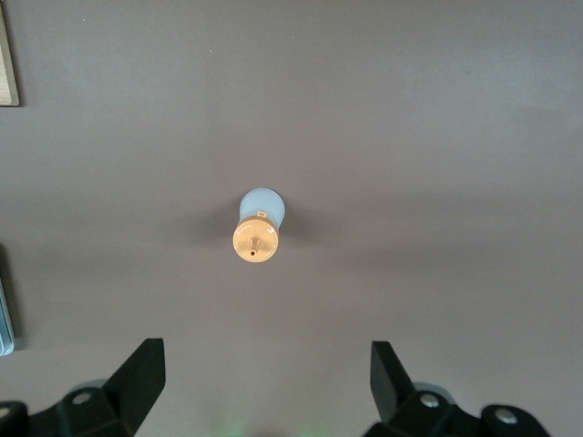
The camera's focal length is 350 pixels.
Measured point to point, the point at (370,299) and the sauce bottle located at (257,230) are 295 millimetres apart.
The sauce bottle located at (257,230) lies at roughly 407 millimetres from the camera.
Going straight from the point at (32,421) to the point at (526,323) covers 740 millimetres.
